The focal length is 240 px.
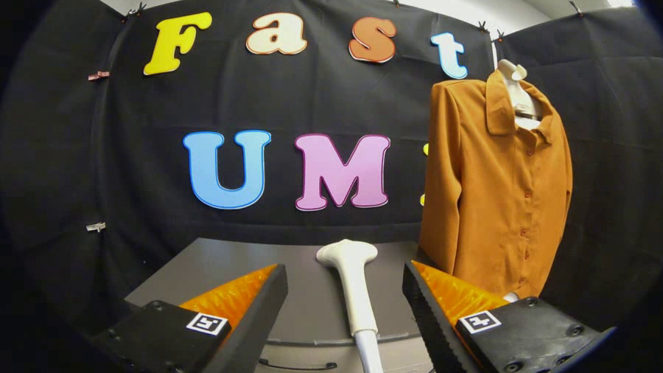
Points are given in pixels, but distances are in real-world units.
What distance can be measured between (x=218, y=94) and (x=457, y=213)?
836 mm

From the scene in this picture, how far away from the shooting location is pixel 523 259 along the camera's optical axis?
38.0 centimetres

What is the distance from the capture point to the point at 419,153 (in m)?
0.931

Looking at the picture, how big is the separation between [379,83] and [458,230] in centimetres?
72.9

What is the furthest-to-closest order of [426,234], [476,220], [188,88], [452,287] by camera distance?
[188,88] > [426,234] > [476,220] > [452,287]

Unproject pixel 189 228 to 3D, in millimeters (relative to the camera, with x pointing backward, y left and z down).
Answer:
(-812, 550, 197)

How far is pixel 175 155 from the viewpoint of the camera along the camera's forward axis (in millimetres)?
750

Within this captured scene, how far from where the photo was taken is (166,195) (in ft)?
2.525

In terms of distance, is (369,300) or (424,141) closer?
(369,300)

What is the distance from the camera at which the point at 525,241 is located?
37.9 cm

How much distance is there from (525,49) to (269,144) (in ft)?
4.636

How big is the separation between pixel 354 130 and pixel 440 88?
1.651 feet

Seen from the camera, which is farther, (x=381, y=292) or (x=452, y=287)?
(x=381, y=292)

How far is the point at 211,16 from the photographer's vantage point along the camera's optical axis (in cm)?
64.7

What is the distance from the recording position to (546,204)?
1.222ft

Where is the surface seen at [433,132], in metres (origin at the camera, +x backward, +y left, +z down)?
(-0.385, -0.178, -0.107)

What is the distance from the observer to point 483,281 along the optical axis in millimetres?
379

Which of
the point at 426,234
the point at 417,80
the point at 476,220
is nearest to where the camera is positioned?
the point at 476,220

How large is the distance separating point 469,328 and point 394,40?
3.601 feet

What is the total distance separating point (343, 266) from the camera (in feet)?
1.190

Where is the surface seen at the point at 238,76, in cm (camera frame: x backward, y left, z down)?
(-73.8, 34.5, -44.4)

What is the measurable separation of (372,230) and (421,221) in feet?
0.747

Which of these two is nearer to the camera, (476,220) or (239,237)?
(476,220)
